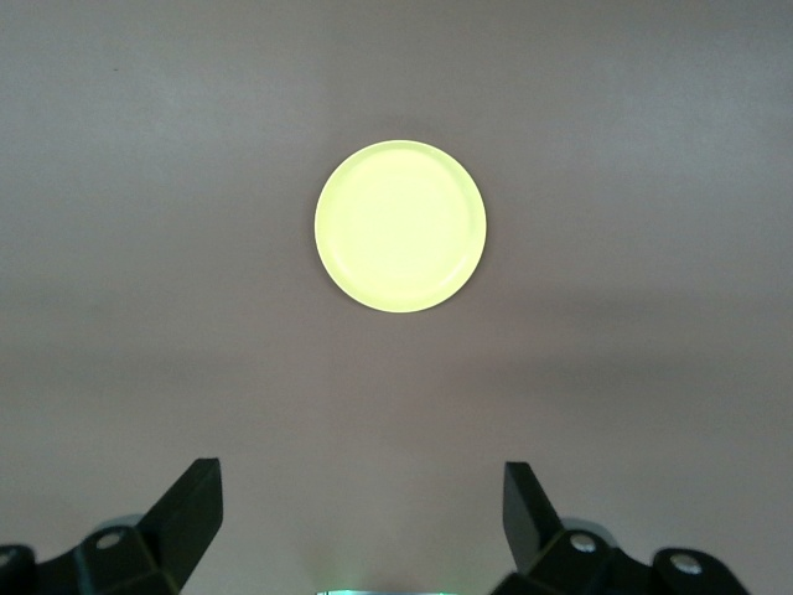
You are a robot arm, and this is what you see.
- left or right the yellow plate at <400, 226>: right
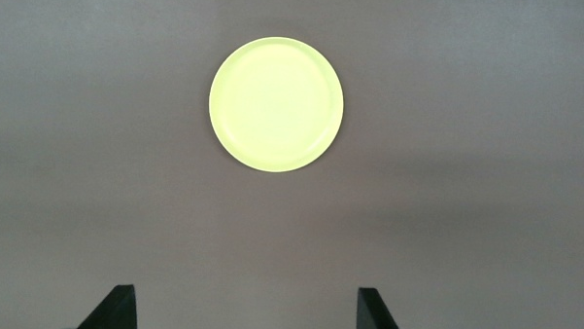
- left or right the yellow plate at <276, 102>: right
